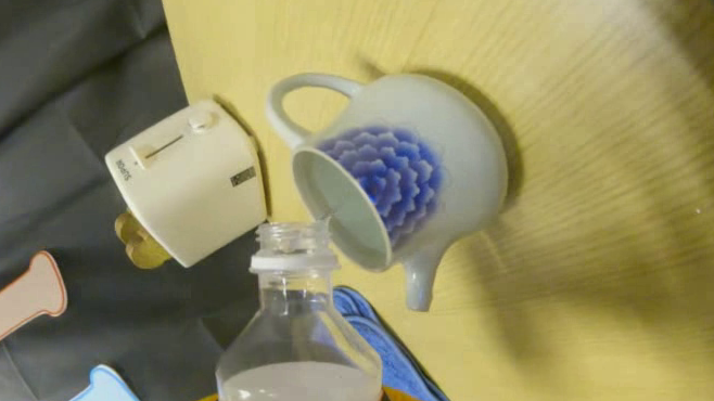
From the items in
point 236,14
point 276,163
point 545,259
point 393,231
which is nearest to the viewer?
point 393,231

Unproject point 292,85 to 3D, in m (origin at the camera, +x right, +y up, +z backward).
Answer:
(-0.024, 0.055, -0.134)

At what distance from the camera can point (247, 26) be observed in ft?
0.659

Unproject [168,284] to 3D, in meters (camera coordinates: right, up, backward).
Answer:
(-0.286, -0.142, -0.456)

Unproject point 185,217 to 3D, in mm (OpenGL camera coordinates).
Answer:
(-194, -18, -359)

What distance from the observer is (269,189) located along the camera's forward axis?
0.435 m

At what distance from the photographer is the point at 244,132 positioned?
0.352 metres

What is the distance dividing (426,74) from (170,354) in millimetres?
514

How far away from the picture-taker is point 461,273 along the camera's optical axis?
0.627 feet

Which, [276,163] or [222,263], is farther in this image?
[222,263]

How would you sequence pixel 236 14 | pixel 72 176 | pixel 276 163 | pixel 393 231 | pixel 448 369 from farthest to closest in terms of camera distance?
pixel 72 176, pixel 276 163, pixel 448 369, pixel 236 14, pixel 393 231

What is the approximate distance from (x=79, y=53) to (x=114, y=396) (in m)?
0.665

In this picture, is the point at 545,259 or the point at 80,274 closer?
the point at 545,259

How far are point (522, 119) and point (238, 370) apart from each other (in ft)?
0.437

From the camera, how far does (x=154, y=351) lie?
401 millimetres

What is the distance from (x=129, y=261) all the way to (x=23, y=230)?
10.43 inches

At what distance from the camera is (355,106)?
0.116m

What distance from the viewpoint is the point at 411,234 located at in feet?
0.334

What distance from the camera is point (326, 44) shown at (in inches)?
6.25

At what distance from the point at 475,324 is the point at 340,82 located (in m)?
0.180

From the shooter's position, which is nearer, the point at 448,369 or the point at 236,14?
the point at 236,14

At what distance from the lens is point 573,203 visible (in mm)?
105

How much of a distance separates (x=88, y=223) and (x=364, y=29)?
57.9 cm
